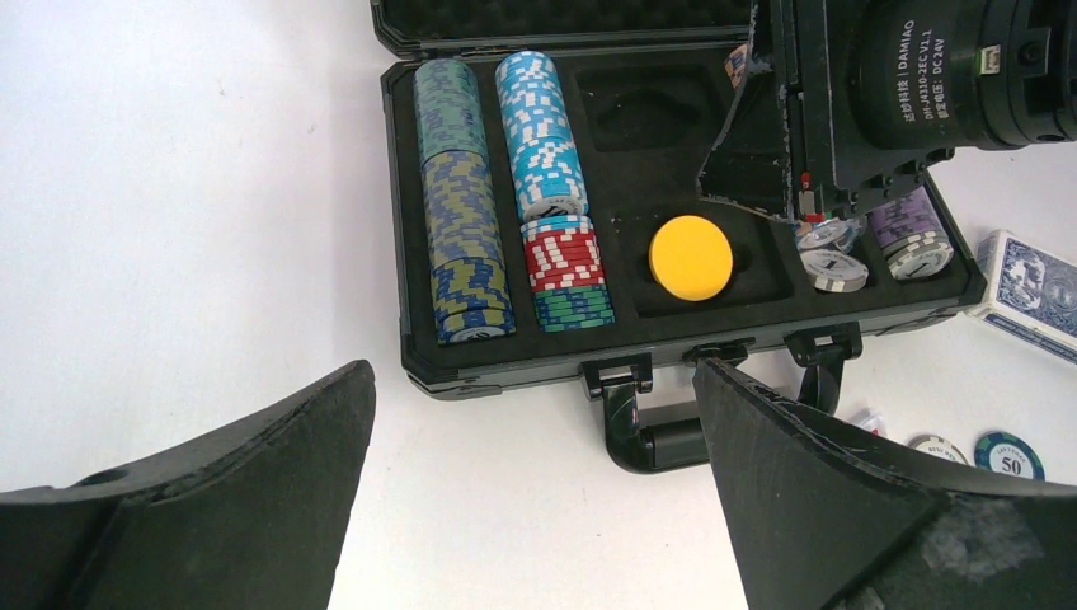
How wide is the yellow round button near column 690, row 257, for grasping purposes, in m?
About 0.049 m
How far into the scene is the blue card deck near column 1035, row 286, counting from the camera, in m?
About 0.356 m
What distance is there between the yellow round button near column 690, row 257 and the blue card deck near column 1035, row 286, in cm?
About 24.5 cm
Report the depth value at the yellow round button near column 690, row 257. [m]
About 0.310 m
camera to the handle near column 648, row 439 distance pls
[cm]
About 29.0 cm
